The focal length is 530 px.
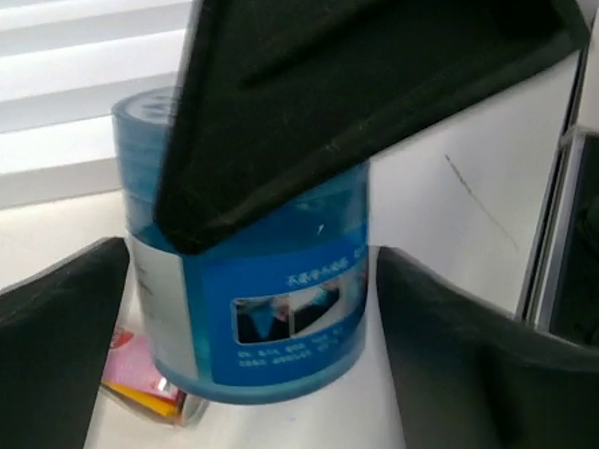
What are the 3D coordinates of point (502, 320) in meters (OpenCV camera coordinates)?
(0.035, 0.017, 0.095)

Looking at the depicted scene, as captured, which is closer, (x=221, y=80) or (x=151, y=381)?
(x=221, y=80)

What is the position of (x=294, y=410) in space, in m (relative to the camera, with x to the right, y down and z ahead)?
(-0.003, 0.119, 0.341)

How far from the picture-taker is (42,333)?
0.10 meters

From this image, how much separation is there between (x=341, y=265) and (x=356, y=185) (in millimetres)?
18

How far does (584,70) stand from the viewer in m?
0.51

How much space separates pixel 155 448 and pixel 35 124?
11.51 inches

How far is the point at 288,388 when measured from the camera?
0.398 feet

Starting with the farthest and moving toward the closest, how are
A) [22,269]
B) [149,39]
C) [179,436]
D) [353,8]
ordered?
[149,39] → [22,269] → [179,436] → [353,8]

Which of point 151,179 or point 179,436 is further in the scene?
point 179,436

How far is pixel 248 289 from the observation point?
0.367 ft

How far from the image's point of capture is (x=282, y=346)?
0.388 feet

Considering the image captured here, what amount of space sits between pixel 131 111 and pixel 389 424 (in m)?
0.29

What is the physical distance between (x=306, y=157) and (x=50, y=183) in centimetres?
35.5

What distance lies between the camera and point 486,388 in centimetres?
7.7

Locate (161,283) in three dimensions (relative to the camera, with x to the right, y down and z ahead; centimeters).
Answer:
(-3.1, 1.3, 11.6)

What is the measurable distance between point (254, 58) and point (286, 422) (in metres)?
0.29

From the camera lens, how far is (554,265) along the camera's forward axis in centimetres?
39.6

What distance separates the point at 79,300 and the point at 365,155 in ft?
0.23

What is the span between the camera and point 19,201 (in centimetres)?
40.1

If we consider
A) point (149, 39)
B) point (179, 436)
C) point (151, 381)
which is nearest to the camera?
point (151, 381)

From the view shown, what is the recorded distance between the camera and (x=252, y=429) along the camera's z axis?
1.092 feet

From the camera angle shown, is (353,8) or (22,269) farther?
(22,269)
